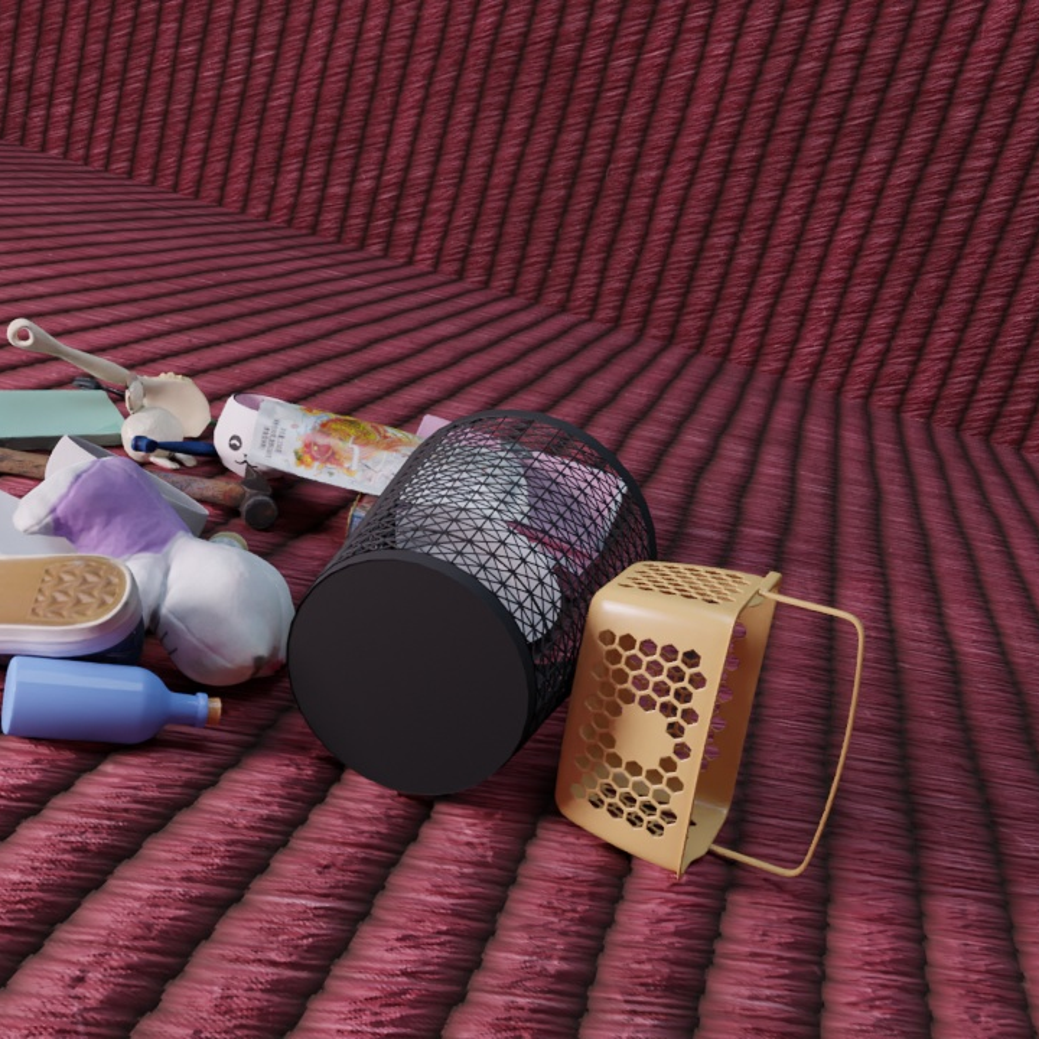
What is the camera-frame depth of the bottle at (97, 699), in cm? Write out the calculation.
Opposite edges: (2, 695), (220, 714)
Actual span across the view ~ 13.5 cm
Apparent span = sqrt((220 - 2)**2 + (714 - 695)**2) = 219 px
Focal length ~ 1320 px
Depth = focal length * actual span / apparent span = 1320 * 13.5 / 219 = 81.4 cm
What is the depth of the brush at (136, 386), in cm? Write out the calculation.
Opposite edges: (7, 329), (210, 417)
Actual span across the view ~ 22.6 cm
Apparent span = sqrt((210 - 7)**2 + (417 - 329)**2) = 221 px
Depth = focal length * actual span / apparent span = 1320 * 22.6 / 221 = 135.0 cm
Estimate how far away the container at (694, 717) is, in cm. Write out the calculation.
Opposite edges: (682, 562), (682, 873)
Actual span across the view ~ 20.1 cm
Apparent span = 873 - 562 = 311 px
Depth = focal length * actual span / apparent span = 1320 * 20.1 / 311 = 85.3 cm
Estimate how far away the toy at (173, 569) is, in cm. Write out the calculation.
Opposite edges: (56, 471), (279, 668)
Actual span across the view ~ 20.8 cm
Apparent span = sqrt((279 - 56)**2 + (668 - 471)**2) = 298 px
Depth = focal length * actual span / apparent span = 1320 * 20.8 / 298 = 92.1 cm
